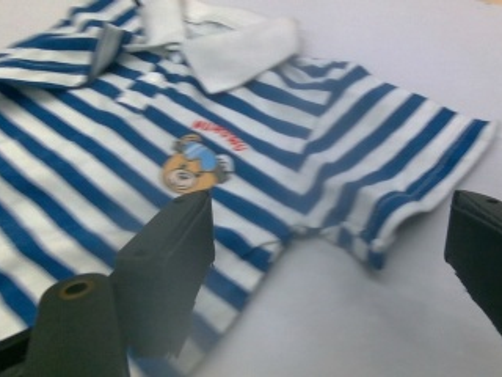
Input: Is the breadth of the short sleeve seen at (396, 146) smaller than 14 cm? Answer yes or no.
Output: Yes.
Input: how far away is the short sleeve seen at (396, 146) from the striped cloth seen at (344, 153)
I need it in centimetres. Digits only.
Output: 2.8
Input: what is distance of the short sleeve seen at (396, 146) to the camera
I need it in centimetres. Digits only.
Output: 18.2
